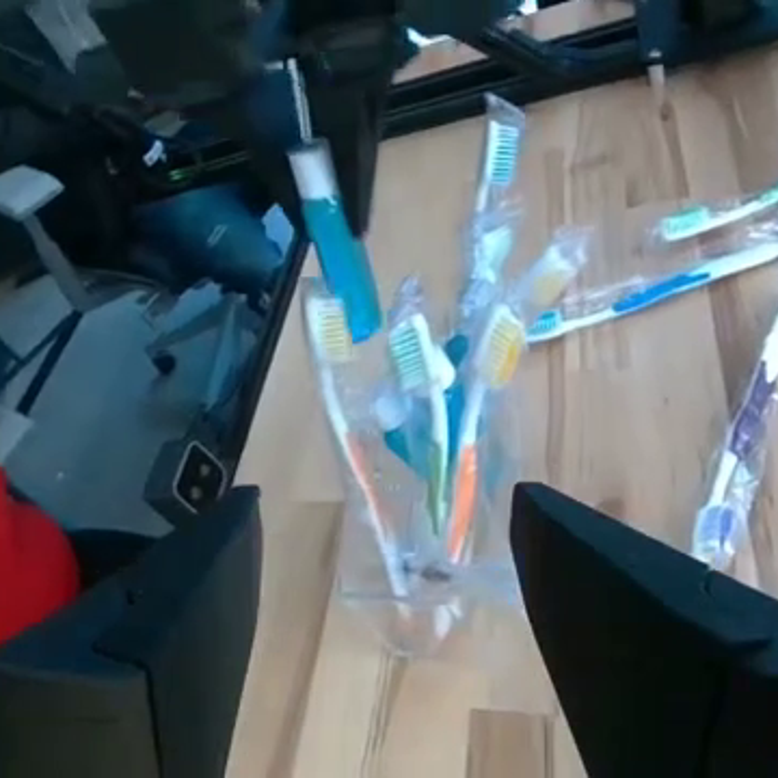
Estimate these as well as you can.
How far are the tips of the gripper jaws from the toothbrush at x=746, y=258? (Unit: metres) Just the number.
Answer:
0.426
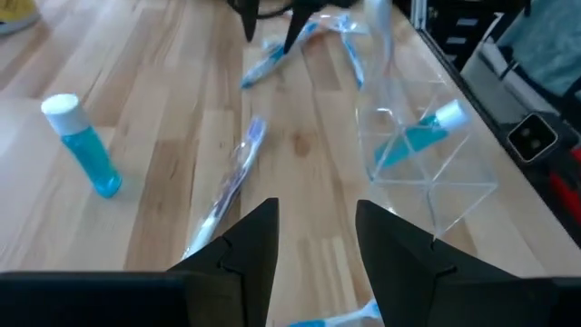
How far are the tips of the gripper jaws from the toothbrush at x=368, y=312? (Unit: metres) Just the number.
Answer:
0.153
